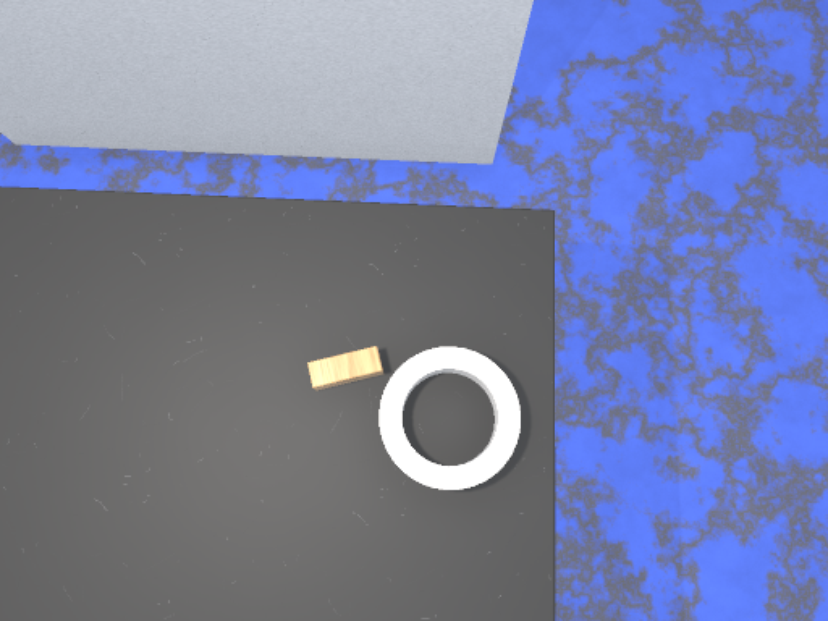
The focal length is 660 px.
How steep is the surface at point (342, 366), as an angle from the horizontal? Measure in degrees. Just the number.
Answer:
0
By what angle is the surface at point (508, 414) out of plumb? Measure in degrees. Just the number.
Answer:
90
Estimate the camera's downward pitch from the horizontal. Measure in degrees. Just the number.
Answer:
77
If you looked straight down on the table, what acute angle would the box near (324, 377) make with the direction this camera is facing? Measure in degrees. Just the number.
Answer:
77
